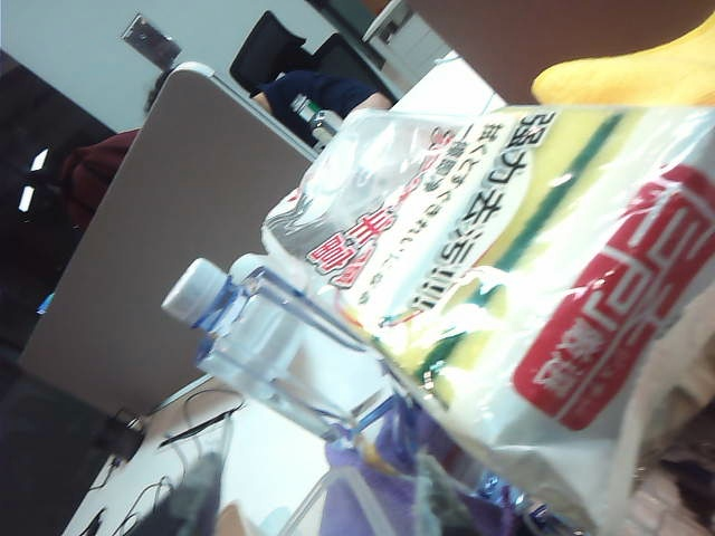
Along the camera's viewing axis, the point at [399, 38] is two hundred thirty-six centimetres out.
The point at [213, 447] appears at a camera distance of eighty-one centimetres.
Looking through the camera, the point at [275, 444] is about sixty-four centimetres away.
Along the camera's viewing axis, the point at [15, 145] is two hundred seventy-four centimetres out.
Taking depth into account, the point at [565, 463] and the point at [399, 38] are two hundred fifty centimetres apart.
